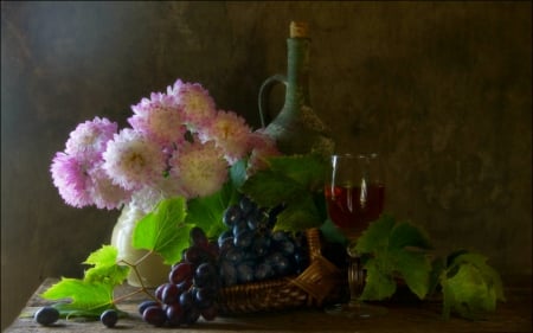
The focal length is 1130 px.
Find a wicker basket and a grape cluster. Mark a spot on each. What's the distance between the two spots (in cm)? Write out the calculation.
Wicker basket: at (287, 287), depth ~ 118.4 cm
Grape cluster: at (187, 287), depth ~ 114.6 cm
Gap in the image plane ~ 10.2 cm
Depth gap = 118.4 - 114.6 = 3.8 cm
Total distance = sqrt(gap in the image plane**2 + depth gap**2) = sqrt(10.2**2 + 3.8**2) = 10.9 cm
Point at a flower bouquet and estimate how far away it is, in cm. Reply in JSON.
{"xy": [158, 153], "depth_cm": 119.0}
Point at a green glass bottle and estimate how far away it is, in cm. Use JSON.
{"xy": [296, 102], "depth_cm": 138.1}
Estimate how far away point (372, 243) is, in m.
1.178
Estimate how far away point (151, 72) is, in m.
1.525
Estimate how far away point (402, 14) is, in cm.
155.3
